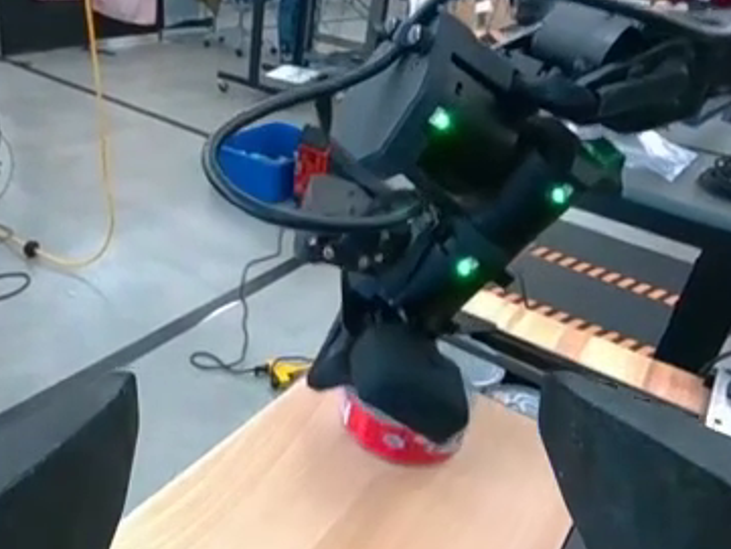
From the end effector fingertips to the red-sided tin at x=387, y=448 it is 31.8 centimetres.
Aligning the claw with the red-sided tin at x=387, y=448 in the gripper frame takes 5.5 centimetres right and 18.2 centimetres down.
